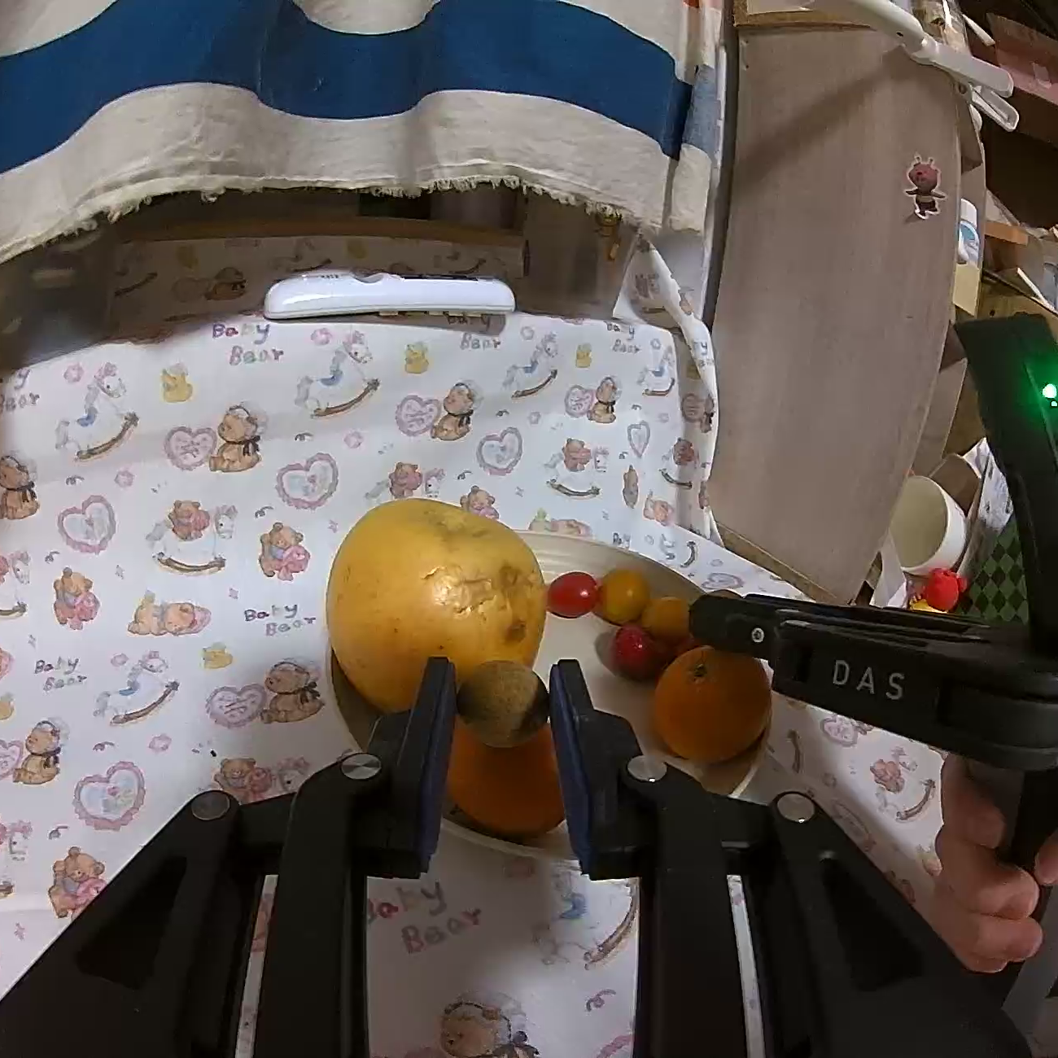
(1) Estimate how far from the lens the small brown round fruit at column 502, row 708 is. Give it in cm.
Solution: It's about 11.6 centimeters away.
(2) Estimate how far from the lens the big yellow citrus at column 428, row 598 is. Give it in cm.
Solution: It's about 15.6 centimeters away.
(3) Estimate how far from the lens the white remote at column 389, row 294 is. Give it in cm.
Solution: It's about 23.2 centimeters away.
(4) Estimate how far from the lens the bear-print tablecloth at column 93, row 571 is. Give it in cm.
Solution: It's about 20.7 centimeters away.
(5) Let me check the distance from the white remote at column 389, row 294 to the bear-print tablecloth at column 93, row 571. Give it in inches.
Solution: That's roughly 8.7 inches.
